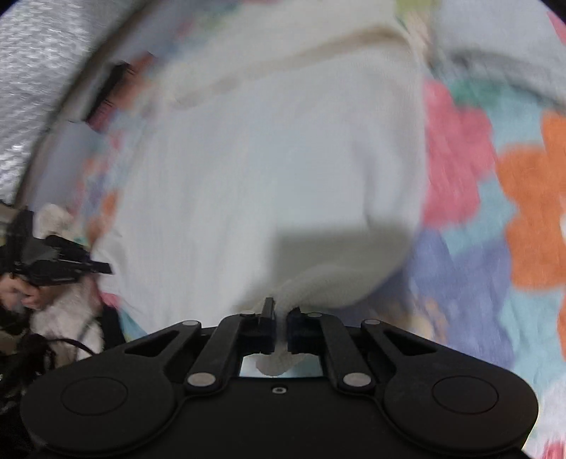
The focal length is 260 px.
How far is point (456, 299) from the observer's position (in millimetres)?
133

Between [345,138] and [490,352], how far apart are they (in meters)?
0.20

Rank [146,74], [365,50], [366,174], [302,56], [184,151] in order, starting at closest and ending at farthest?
[366,174], [365,50], [302,56], [184,151], [146,74]

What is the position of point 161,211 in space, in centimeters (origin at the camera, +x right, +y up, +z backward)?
(-16.0, 4.4, -33.2)

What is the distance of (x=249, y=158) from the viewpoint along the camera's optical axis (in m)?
0.27

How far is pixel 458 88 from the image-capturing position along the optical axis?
16.4 cm

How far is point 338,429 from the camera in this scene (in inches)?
1.62

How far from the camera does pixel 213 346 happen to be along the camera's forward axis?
7.3 centimetres

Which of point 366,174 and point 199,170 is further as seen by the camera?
point 199,170

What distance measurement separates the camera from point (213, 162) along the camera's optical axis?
0.30 m

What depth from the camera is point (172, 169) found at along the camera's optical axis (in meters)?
0.35

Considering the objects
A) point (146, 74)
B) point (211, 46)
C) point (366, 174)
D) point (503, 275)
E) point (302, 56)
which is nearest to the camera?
point (503, 275)

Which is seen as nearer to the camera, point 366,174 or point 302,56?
point 366,174

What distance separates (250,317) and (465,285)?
13.1 cm

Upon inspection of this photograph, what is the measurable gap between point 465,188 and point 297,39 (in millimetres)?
341

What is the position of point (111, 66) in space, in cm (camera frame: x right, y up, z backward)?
(-90.1, 95.4, -95.2)

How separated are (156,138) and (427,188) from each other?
0.47 metres

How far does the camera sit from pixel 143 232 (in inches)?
13.56

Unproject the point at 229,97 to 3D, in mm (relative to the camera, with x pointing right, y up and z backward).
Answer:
(-74, 217, -342)

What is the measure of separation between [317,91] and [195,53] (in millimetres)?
533

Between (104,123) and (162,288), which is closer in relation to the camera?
(162,288)

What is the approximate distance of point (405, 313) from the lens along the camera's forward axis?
0.15 metres

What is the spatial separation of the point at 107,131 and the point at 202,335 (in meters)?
1.11
